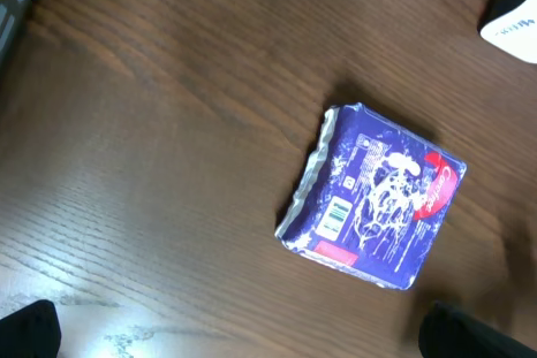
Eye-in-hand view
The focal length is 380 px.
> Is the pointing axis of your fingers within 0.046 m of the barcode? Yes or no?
No
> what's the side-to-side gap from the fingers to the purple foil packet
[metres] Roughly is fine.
Right 0.11 m
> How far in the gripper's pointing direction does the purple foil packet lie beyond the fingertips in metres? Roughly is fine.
0.20 m
